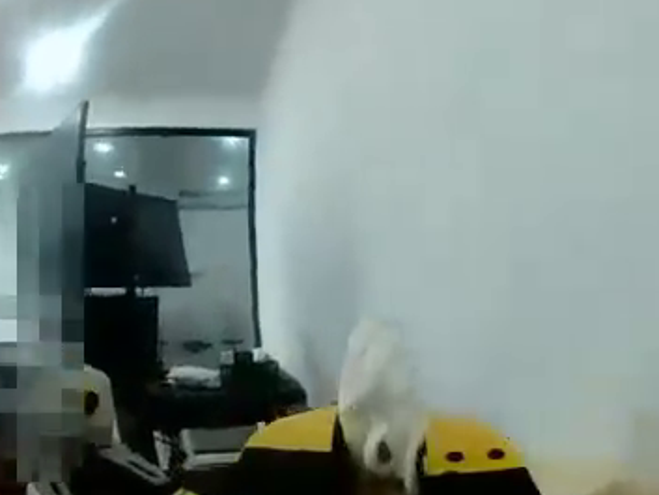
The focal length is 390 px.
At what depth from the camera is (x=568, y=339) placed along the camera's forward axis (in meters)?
0.317

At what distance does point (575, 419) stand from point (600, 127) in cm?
27.5

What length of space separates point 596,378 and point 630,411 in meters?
0.048

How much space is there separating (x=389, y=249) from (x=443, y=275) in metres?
0.186

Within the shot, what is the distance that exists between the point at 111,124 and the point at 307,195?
208.8cm

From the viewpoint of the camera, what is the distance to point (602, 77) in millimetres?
260

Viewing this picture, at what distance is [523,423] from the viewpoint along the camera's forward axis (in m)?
0.370

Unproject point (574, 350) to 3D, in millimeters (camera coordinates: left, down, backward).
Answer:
(-224, 100, -309)

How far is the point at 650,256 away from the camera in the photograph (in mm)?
231

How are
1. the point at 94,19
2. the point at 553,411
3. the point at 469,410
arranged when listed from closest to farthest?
the point at 553,411 → the point at 469,410 → the point at 94,19

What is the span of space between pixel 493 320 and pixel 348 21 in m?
0.856

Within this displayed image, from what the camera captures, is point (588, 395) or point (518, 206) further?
point (518, 206)

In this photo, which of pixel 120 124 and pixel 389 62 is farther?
pixel 120 124

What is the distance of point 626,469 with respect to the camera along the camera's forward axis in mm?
231

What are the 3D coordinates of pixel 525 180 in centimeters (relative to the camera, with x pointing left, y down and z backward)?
(-20.3, -7.0, -37.2)

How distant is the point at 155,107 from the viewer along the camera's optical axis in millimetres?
2440

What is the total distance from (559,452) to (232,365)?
1.338m

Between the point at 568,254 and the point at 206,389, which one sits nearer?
the point at 568,254

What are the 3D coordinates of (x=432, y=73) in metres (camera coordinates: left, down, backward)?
(-0.151, -0.266, -0.547)

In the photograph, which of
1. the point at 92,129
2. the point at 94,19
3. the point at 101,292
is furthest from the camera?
the point at 92,129

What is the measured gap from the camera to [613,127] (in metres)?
0.257

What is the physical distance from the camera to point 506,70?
387 mm

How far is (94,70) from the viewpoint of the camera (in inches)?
76.14
